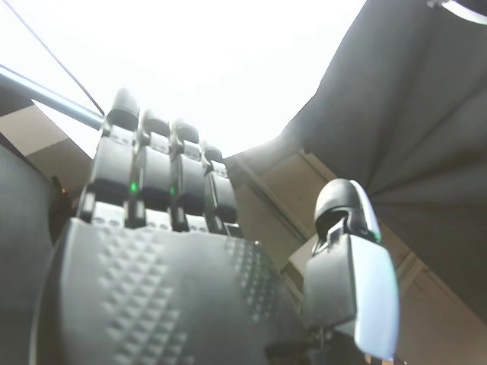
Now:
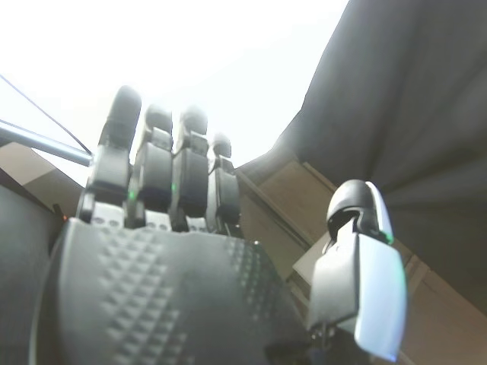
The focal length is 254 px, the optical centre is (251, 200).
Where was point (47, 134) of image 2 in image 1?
[60, 93]
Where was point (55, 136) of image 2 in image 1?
[68, 95]
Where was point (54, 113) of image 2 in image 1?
[69, 69]
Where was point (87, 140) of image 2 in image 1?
[101, 103]
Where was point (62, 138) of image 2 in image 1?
[75, 98]
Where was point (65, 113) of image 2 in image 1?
[81, 70]
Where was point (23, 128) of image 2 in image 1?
[35, 82]
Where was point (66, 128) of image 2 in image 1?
[81, 87]
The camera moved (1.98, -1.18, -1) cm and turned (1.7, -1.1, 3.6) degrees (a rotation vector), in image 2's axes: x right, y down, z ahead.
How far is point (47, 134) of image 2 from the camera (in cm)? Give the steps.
Same point in image 1: (60, 93)
Lens distortion: too large to triangulate
Depth by eye ≈ 18.9 cm
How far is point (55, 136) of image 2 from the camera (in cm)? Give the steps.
Same point in image 1: (68, 95)
Lens distortion: too large to triangulate
Depth by eye ≈ 19.3 cm
